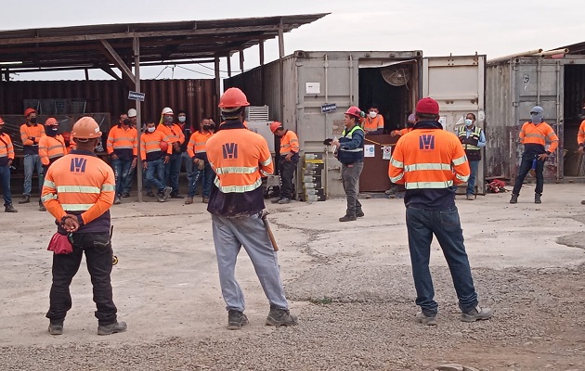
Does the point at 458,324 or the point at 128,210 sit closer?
the point at 458,324

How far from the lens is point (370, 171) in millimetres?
17797

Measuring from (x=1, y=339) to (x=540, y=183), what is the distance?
11745mm

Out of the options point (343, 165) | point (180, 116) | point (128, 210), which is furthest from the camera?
point (180, 116)

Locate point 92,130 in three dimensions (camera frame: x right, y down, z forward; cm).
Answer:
(-165, -46, 678)

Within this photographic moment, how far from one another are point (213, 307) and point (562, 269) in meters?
3.95

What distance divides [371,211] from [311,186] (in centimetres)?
233

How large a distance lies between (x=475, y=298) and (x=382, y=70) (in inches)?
454

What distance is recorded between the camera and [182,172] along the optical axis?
84.2 ft

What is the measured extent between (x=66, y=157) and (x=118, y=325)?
4.76 feet

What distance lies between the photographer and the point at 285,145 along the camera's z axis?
16.7m

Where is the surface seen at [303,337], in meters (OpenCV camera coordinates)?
(0.08, 1.20, 6.52)

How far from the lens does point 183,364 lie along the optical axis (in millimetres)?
5836

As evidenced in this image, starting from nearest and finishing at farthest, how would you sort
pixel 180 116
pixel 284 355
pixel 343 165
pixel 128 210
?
pixel 284 355 → pixel 343 165 → pixel 128 210 → pixel 180 116

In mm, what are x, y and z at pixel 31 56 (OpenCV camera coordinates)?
(-6934, -3436, 21812)

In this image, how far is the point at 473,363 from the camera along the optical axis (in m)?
5.76

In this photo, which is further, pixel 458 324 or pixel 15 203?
pixel 15 203

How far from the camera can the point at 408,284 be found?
27.5 feet

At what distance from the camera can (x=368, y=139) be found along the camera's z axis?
17.8 meters

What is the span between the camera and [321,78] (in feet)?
56.2

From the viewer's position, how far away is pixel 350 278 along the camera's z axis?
28.6 feet

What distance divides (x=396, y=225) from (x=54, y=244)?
7.36 m

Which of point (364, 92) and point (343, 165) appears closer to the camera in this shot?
point (343, 165)
